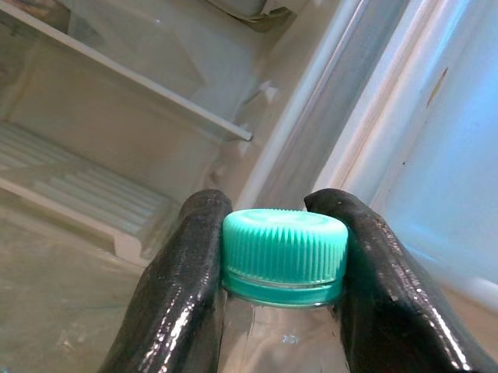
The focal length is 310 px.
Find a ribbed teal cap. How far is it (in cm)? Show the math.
Pixel: (285, 247)
Edges: (280, 306), (286, 210)
Span in the image = √((286 − 280)² + (306 − 210)²) = 96 px
Physical span ≈ 2.2 cm
Depth = focal length × physical span / span in the image = 310 × 2.2 / 96 = 7.1 cm
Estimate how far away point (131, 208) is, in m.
0.42
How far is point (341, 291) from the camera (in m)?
0.07
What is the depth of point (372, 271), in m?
0.06
